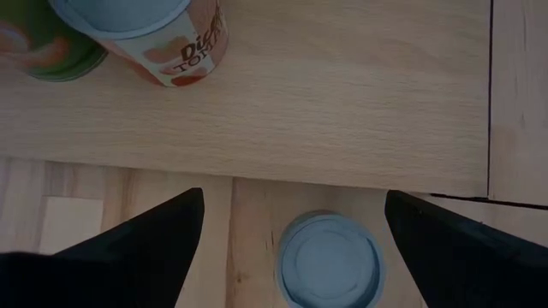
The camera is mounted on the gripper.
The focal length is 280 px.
<question>How much should the claw move across and up or down to aim at the flat teal can at (330, 261), in centimetres?</question>
<answer>Correction is 2.4 cm to the right and 6.7 cm down.</answer>
<question>How much more forward travel do the fingers need to be level with the flat teal can at (330, 261), in centimetres?</question>
<answer>Something like 4.6 cm.</answer>
